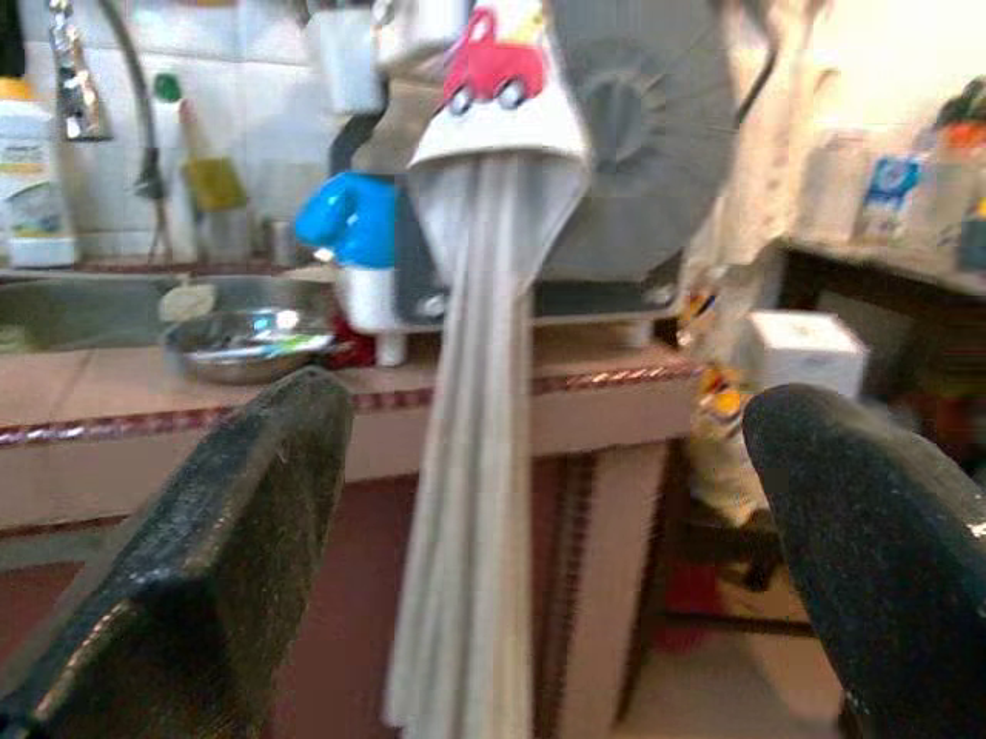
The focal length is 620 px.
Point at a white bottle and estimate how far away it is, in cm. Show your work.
Location: (36, 227)
Edges: (39, 105), (39, 267)
Size in pixels = 267 - 105 = 162 px
Actual size ≈ 20.2 cm
Depth = focal length · actual size / size in pixels = 620 · 20.2 / 162 = 77.3 cm
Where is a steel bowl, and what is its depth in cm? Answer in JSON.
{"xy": [231, 347], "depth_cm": 53.5}
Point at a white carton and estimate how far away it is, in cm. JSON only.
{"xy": [792, 345], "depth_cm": 92.9}
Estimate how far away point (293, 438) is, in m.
0.076
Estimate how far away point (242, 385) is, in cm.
51.1
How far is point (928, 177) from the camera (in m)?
1.252
